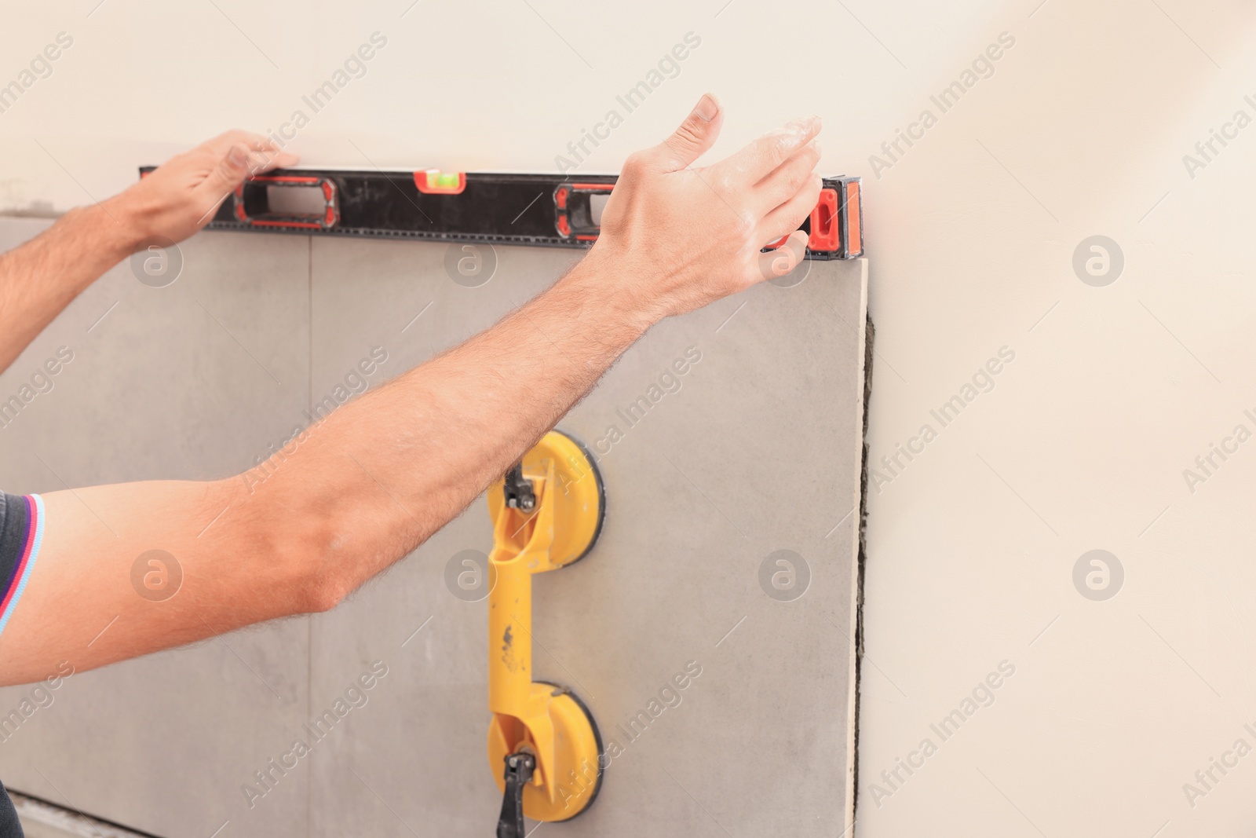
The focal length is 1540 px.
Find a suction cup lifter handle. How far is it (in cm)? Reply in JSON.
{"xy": [521, 703], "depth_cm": 128.1}
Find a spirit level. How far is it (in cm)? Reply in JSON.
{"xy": [476, 206], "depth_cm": 132.5}
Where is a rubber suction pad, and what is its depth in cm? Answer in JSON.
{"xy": [565, 754], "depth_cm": 132.8}
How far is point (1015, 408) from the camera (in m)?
1.19
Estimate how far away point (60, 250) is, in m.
1.40
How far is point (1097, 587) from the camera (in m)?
1.18
